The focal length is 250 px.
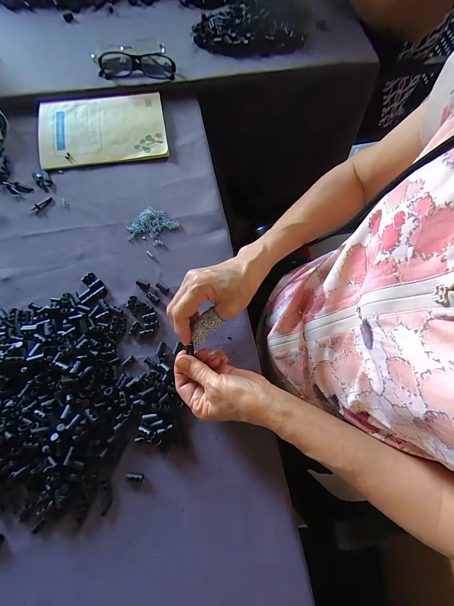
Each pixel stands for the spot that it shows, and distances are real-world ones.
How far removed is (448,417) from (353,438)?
0.12 metres

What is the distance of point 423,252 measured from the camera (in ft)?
0.58

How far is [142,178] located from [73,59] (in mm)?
311

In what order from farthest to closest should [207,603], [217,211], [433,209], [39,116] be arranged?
[39,116] → [217,211] → [207,603] → [433,209]

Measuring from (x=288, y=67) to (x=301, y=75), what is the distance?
3.1cm

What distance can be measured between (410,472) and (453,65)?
35.6 centimetres

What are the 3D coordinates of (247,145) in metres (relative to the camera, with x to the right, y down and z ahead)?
(0.048, -0.362, 0.575)

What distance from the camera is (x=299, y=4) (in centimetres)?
51.5

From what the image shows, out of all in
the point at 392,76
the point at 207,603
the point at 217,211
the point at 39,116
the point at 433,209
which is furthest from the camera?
the point at 392,76

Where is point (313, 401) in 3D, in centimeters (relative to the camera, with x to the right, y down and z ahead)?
(11.1, 12.5, 31.9)

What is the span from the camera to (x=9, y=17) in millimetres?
511

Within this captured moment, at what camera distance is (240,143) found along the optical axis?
0.56m

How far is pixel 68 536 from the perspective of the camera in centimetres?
27.0

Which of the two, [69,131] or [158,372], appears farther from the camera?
[69,131]

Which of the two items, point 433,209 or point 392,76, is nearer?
point 433,209

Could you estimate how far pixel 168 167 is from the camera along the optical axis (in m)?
0.42

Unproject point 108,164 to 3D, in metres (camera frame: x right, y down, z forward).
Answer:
(-0.200, -0.234, 0.423)

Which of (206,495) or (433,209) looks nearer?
(433,209)

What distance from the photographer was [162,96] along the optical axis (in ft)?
1.52

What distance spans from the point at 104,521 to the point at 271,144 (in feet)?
2.38

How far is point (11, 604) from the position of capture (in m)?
0.26

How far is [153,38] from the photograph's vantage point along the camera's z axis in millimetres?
460

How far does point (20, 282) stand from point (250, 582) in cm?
46.8
